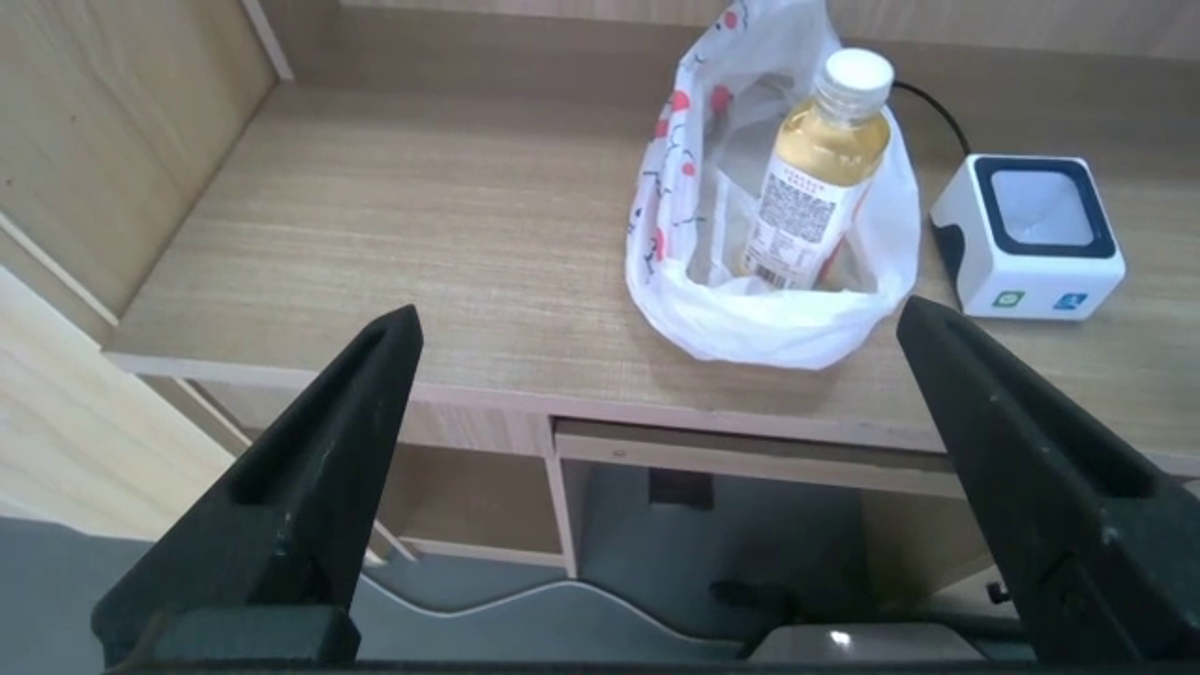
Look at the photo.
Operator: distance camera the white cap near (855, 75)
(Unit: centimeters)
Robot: 32.5 centimeters
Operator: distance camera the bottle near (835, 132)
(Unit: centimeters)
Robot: 34.4 centimeters
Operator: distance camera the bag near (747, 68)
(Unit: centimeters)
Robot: 54.2 centimeters
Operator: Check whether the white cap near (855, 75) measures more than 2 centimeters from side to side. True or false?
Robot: true
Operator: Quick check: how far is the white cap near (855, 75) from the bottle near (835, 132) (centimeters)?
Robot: 3.0 centimeters
